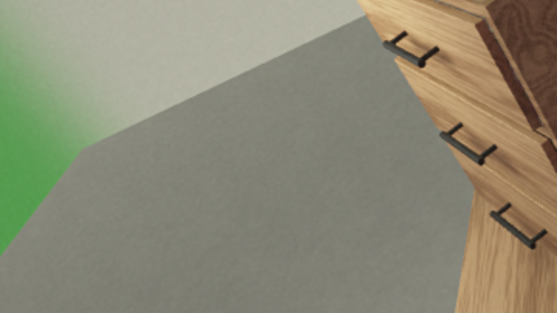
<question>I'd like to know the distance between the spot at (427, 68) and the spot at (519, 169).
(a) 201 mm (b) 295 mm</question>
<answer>a</answer>
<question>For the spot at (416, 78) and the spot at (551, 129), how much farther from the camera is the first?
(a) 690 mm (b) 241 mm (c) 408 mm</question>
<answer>c</answer>
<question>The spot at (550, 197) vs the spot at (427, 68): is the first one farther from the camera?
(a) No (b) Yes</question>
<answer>a</answer>
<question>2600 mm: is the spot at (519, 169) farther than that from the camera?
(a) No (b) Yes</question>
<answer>a</answer>
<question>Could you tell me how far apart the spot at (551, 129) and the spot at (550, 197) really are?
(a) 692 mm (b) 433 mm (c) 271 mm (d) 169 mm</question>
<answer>d</answer>
